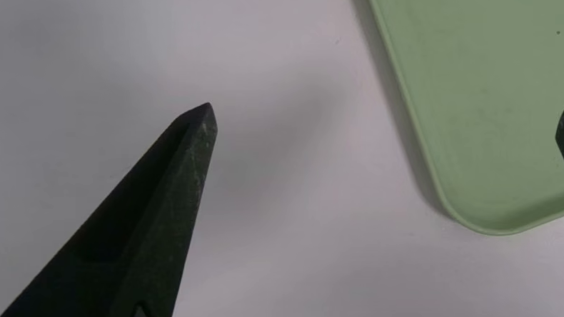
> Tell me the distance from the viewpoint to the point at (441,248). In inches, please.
9.2 in
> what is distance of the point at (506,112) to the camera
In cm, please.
22.1 cm
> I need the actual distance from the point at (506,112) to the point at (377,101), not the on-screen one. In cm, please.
6.7 cm
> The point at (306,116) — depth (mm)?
235 mm
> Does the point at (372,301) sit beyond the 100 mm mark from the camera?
yes
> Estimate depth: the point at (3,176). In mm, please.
253 mm
